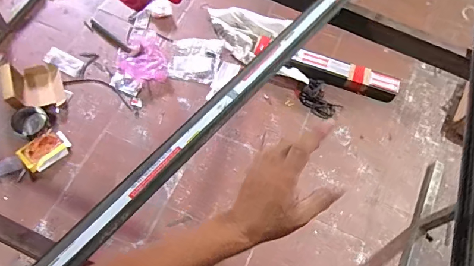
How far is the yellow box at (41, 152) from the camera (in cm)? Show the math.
Endpoints: (23, 164), (66, 137)
True size ≈ 21.9 cm
Size in the image = √((66 − 23)² + (164 − 137)²) = 51 px
Focal length ≈ 370 px
Distance = focal length × true size ÷ size in the image = 370 × 21.9 ÷ 51 = 158.9 cm
